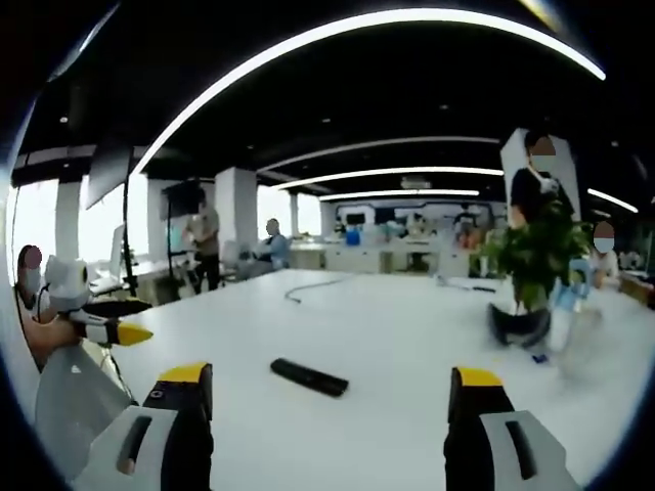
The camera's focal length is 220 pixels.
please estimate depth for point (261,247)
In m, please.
2.90m.
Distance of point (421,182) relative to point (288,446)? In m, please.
5.68m.
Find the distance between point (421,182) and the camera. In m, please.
4.81m.
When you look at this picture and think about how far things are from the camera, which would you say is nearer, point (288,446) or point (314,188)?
Point (288,446).
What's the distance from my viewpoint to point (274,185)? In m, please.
5.20m.
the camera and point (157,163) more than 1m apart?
Yep.
